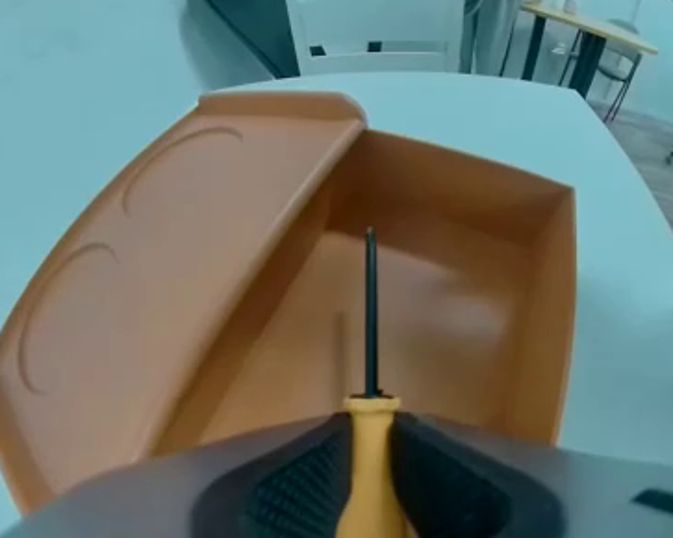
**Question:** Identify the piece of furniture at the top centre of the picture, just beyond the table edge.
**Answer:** A white chair

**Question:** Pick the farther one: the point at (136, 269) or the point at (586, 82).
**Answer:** the point at (586, 82)

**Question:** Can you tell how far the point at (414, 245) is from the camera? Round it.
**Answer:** 17 cm

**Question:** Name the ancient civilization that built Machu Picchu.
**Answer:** Machu Picchu was built by the Inca.

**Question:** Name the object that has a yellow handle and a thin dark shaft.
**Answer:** A screwdriver

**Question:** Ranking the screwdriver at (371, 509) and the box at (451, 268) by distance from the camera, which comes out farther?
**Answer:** the box

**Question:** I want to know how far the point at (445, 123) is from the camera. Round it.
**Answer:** 26 cm

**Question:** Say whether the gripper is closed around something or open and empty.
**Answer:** Closed around something

